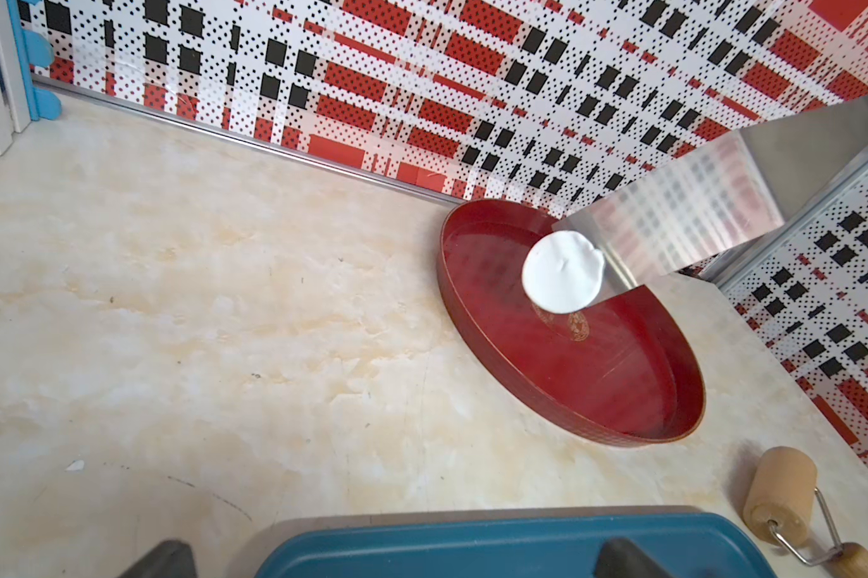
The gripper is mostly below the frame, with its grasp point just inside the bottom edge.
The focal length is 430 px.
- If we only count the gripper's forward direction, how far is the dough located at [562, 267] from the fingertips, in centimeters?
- 27 centimeters
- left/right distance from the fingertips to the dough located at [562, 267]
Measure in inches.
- 6 inches to the right
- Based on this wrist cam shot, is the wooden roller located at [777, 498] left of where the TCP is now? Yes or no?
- no
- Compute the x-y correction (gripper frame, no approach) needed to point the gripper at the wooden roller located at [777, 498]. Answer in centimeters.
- 31 centimeters to the right, then 18 centimeters down
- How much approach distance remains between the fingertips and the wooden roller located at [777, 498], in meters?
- 0.18 meters
